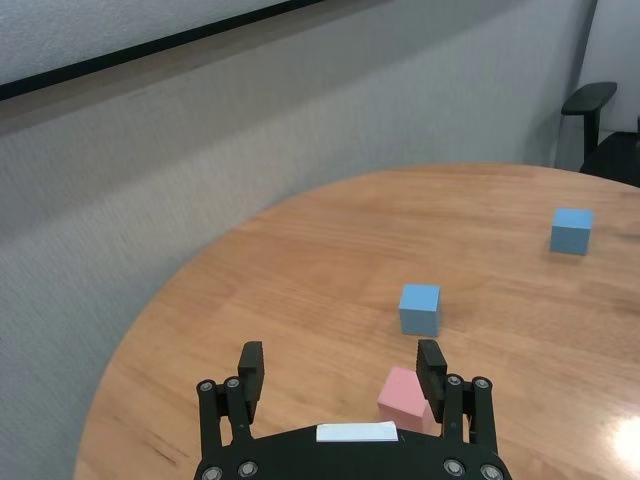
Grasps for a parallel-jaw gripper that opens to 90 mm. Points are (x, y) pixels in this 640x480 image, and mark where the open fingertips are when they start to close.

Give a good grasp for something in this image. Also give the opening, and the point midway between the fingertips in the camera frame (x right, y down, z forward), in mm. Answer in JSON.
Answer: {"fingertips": [[538, 235], [602, 242]], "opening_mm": 51, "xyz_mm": [240, -5, 366]}

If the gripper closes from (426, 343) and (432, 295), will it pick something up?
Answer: Yes

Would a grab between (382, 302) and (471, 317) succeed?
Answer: Yes

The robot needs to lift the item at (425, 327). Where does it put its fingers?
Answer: [[392, 314], [453, 319]]

